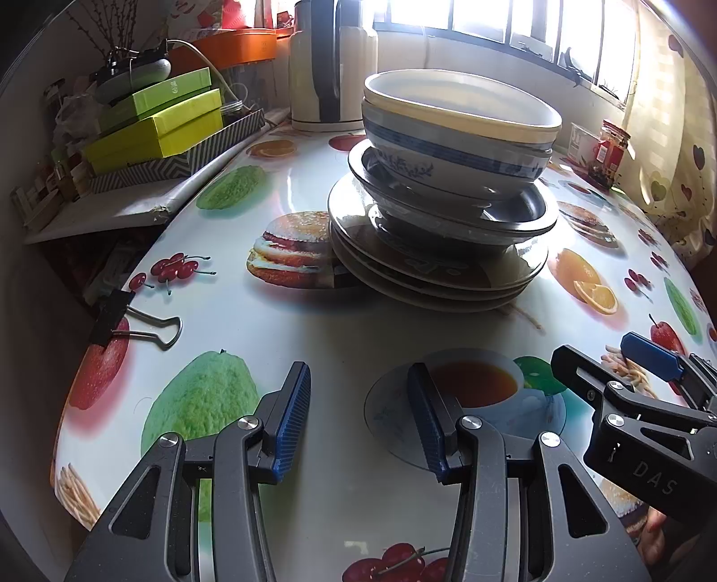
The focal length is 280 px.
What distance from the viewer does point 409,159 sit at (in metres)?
0.108

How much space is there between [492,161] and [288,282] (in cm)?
13.0

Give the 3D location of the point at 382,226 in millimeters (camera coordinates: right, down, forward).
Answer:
(14, -39, 143)

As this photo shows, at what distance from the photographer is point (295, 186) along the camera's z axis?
0.793ft

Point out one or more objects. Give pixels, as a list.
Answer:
- kettle [332,63]

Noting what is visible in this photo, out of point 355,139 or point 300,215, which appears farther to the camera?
point 355,139

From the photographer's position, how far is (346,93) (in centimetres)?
31.6

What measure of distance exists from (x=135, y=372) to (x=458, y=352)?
0.188 meters

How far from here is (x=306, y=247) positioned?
0.185 m

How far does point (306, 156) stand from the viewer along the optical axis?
0.950 ft

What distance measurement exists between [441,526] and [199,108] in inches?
20.12

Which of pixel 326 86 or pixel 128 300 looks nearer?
pixel 128 300

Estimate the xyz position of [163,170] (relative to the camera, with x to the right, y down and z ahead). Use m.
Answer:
(-0.268, -0.180, 0.280)

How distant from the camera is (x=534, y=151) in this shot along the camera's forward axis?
88mm

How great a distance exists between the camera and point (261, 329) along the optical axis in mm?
144

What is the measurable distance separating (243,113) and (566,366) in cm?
56.7

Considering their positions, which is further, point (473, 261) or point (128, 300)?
point (128, 300)

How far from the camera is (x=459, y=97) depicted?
14.1cm
